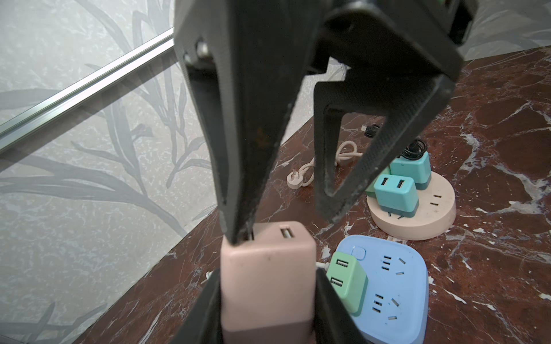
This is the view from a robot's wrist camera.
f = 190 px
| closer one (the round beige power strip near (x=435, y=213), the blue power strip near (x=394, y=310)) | The blue power strip. |
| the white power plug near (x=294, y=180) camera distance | 42.8 centimeters. |
